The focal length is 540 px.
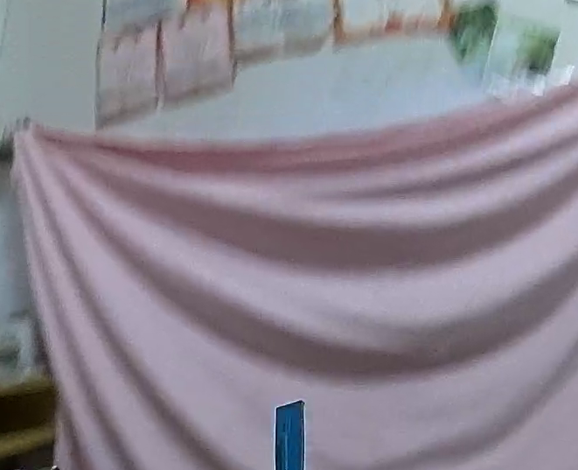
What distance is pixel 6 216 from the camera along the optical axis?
1428mm

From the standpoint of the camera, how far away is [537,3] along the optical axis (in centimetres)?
109.8

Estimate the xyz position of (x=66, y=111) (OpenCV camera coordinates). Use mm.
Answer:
(-622, -378, 1424)

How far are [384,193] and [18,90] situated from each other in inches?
46.46

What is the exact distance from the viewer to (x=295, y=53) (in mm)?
1242

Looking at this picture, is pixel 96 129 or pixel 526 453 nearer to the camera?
pixel 526 453

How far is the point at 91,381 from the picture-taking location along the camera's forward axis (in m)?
1.109

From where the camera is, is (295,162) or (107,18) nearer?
(295,162)

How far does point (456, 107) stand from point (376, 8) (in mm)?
319

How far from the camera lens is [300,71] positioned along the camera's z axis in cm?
123.1

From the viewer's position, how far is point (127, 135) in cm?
134.1

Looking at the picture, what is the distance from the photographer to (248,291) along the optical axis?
1108mm

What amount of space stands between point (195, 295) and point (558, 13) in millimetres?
1063

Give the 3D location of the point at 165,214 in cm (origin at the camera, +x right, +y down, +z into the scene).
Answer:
(-27.5, -5.1, 119.4)

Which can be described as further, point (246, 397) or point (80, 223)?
point (80, 223)

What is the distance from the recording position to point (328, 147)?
1115 millimetres

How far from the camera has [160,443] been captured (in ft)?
3.454

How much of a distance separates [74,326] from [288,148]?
0.618 metres

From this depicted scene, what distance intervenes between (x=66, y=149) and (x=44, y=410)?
0.653 m

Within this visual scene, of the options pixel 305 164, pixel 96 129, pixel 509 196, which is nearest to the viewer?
pixel 509 196

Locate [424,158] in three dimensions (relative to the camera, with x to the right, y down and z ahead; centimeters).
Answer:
(26.9, -16.1, 105.9)

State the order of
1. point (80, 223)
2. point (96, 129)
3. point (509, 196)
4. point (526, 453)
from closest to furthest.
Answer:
point (526, 453)
point (509, 196)
point (80, 223)
point (96, 129)

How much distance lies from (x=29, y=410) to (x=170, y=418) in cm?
38.5
